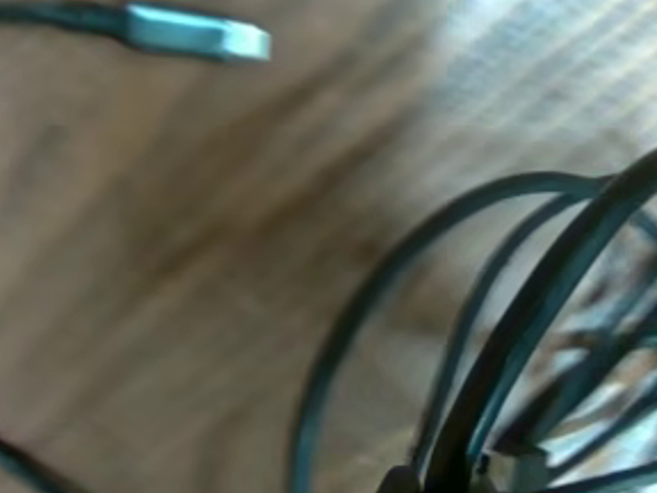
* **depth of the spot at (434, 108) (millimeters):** 183
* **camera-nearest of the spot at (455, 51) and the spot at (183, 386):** spot at (455, 51)
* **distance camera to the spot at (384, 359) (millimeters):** 206
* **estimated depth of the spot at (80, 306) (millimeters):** 209
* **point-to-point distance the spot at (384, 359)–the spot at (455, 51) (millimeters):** 85
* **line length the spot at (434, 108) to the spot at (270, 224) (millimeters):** 52
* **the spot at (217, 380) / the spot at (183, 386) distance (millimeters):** 10
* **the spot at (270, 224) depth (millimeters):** 197
